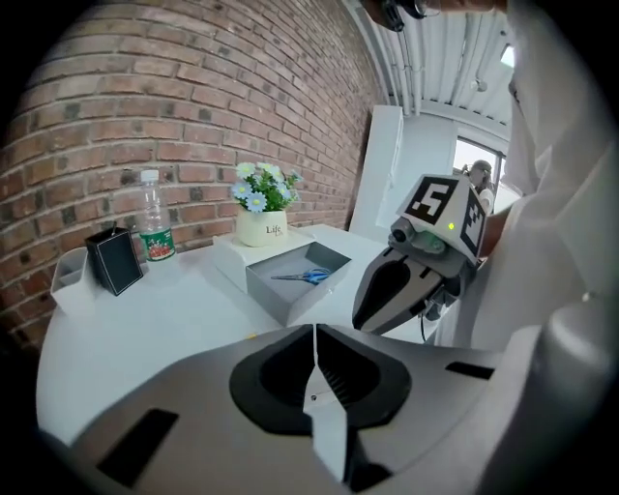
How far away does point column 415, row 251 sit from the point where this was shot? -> Approx. 14 cm
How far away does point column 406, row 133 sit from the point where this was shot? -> Approx. 172 cm
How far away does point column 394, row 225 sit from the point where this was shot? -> Approx. 16 cm
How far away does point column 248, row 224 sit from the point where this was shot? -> Approx. 29 cm
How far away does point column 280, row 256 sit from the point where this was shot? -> Approx. 34 cm
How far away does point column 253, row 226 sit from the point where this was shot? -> Approx. 30 cm
